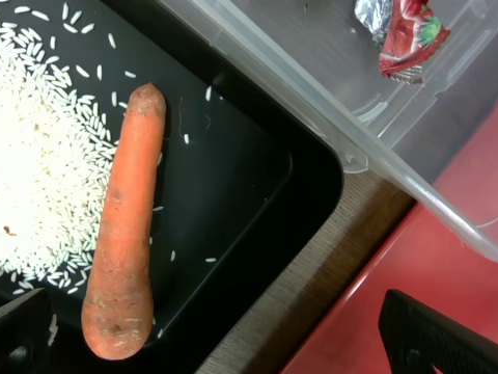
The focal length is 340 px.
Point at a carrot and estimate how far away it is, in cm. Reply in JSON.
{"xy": [116, 316], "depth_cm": 17.0}
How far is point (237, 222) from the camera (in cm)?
20.5
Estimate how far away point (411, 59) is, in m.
0.16
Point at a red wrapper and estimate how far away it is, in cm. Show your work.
Location: (418, 32)
Endpoints: (387, 33), (438, 46)
Apparent size = sqrt((438 - 387)**2 + (46 - 33)**2) = 53 px
Actual size ~ 2.3 cm
Depth = focal length * actual size / apparent size = 340 * 2.3 / 53 = 14.8 cm
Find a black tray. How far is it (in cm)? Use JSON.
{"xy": [252, 181], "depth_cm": 19.7}
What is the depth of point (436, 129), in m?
0.20
